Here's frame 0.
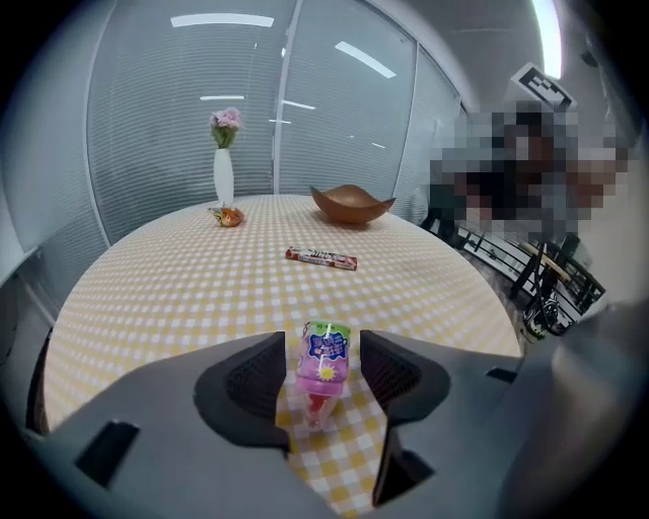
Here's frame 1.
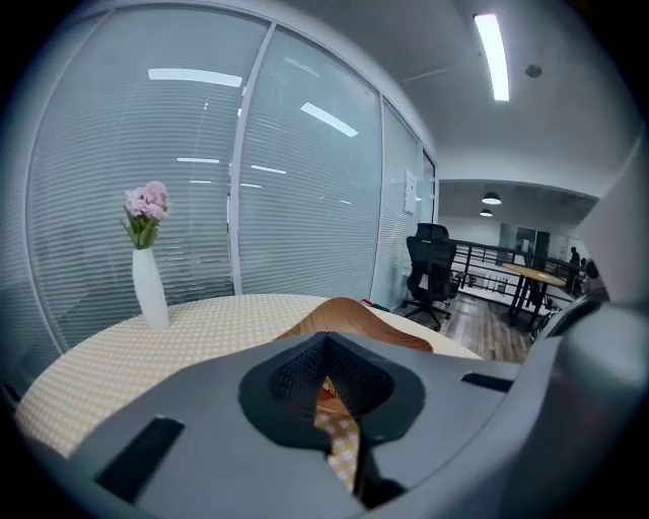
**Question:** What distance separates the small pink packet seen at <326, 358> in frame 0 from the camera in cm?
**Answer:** 10.2 cm

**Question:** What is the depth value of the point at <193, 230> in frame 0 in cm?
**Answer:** 30.5 cm

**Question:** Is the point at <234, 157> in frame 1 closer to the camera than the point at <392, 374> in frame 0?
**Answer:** nope

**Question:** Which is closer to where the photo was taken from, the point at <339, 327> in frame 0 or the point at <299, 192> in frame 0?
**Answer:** the point at <339, 327> in frame 0

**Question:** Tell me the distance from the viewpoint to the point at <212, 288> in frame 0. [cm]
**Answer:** 17.1 cm

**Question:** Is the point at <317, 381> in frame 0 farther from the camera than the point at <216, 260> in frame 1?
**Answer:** nope

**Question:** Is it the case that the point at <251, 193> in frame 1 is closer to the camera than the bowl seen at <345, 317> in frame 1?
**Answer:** nope

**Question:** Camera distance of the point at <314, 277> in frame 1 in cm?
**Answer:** 90.5 cm

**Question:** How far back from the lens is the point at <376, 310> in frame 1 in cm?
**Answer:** 46.1 cm

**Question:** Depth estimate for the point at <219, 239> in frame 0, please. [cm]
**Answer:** 28.0 cm

